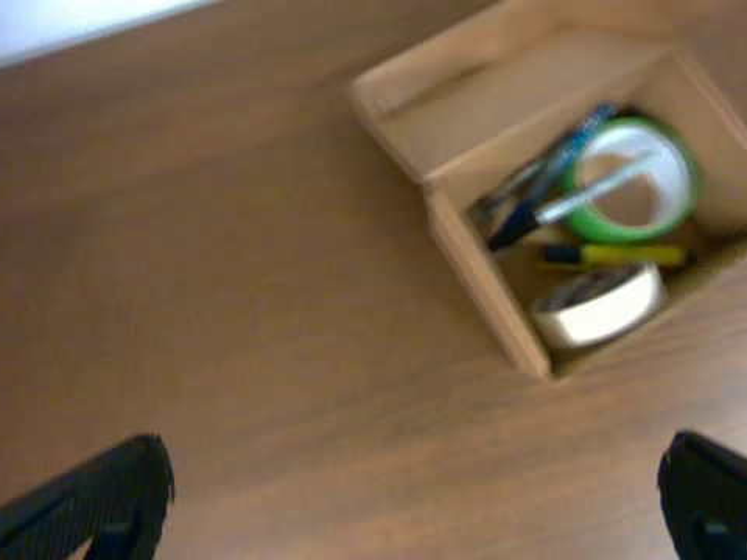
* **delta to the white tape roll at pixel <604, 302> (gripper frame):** Right by 11.3 centimetres / down by 8.0 centimetres / forward by 20.9 centimetres
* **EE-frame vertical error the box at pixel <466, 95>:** Up by 2.8 centimetres
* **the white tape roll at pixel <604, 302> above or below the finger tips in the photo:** Above
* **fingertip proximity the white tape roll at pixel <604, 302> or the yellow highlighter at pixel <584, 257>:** The white tape roll
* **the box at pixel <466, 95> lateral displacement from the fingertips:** Right by 3.2 centimetres
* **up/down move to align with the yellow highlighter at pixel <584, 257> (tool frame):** Down by 8.3 centimetres
